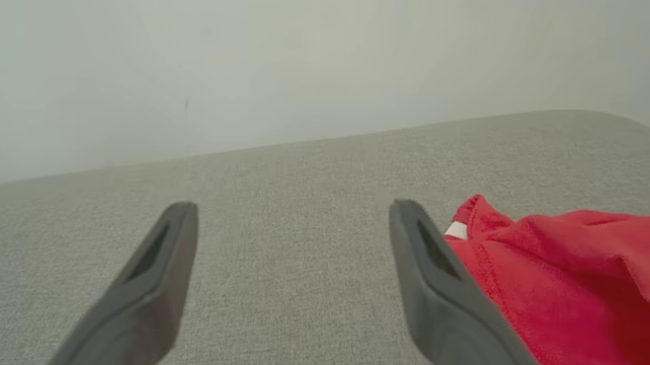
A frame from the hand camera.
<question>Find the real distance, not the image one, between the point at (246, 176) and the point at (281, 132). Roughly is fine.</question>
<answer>approx. 208mm</answer>
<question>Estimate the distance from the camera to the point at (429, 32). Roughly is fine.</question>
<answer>approx. 533mm</answer>
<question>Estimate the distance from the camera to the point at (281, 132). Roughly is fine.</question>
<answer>approx. 584mm</answer>
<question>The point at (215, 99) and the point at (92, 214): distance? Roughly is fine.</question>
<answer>approx. 243mm</answer>
